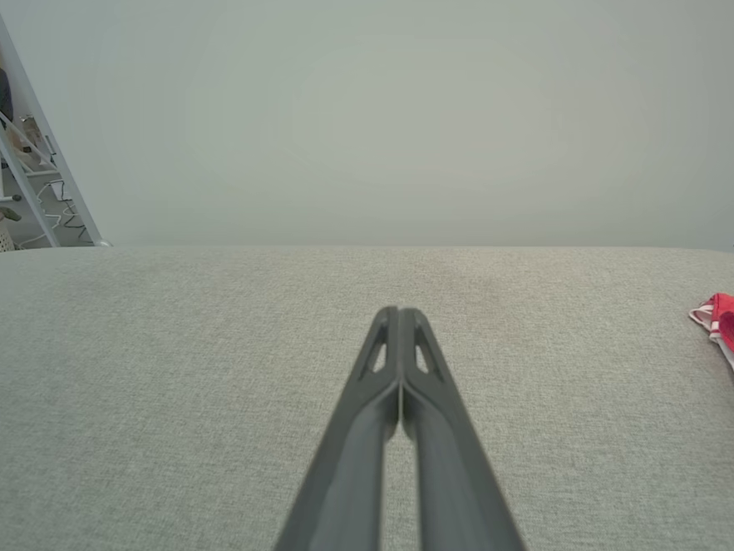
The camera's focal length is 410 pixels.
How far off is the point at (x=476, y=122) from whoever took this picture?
I'd say 23 in.

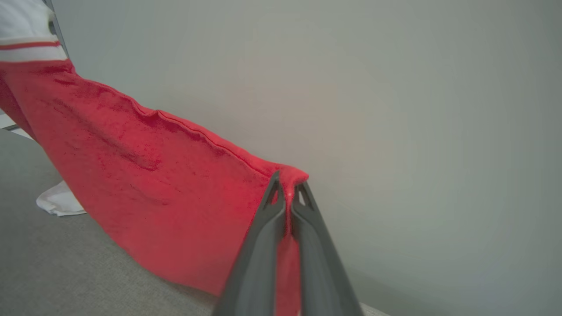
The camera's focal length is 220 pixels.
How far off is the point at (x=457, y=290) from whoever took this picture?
I'd say 14 in.

